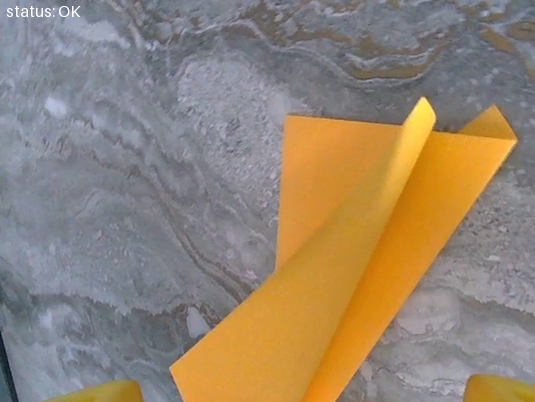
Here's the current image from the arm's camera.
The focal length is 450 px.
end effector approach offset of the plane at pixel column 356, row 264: 54 mm
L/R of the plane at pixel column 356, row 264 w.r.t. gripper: right
